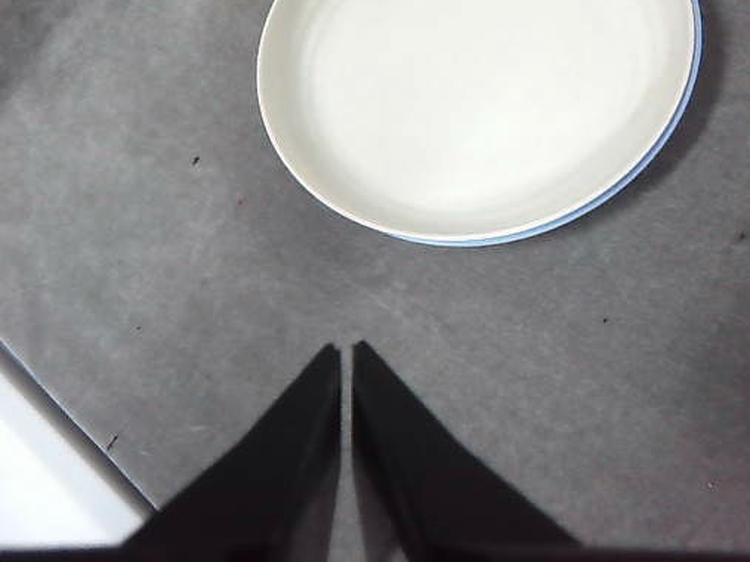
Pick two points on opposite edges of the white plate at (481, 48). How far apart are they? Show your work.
Actual span ≈ 20.9 cm
Edges: (259, 56), (698, 56)
Span in the image = 698 − 259 = 439 px
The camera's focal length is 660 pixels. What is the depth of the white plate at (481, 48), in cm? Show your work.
Distance = focal length × actual span / span in the image = 660 × 20.9 / 439 = 31.4 cm
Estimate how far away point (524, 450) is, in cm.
28.0
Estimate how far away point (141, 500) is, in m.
0.330
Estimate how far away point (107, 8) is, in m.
0.453
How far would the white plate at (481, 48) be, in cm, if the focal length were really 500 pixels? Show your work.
Distance = focal length × actual span / span in the image = 500 × 20.9 / 439 = 23.8 cm
